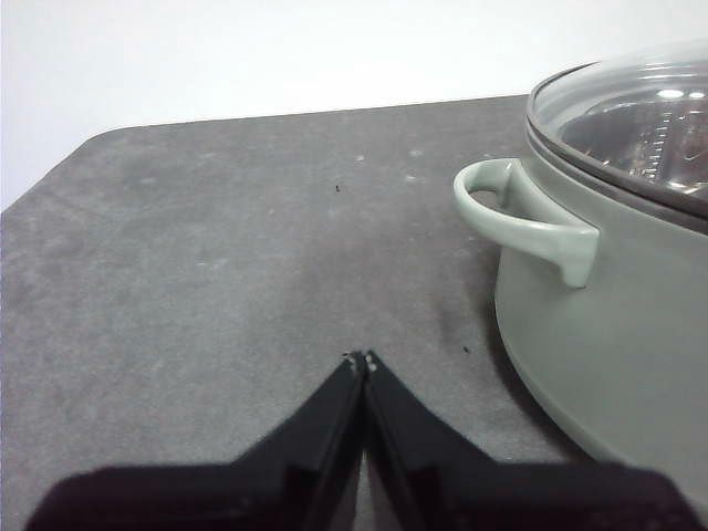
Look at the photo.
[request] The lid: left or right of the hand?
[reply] right
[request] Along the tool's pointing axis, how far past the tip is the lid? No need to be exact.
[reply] 187 mm
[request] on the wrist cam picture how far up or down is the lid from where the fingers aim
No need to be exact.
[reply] 49 mm up
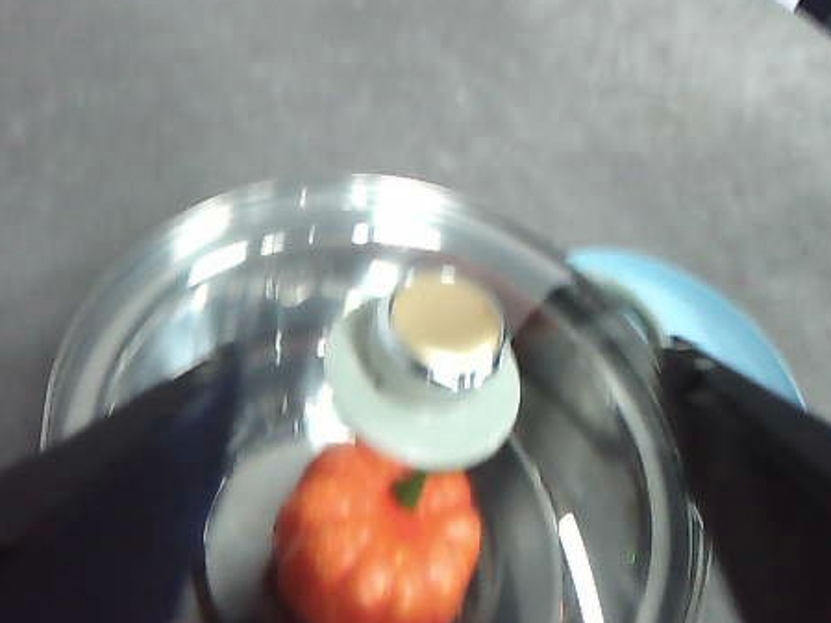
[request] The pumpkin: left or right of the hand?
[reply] left
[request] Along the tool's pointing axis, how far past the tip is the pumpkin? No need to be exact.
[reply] 128 mm
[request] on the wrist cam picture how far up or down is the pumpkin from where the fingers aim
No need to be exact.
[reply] 152 mm down
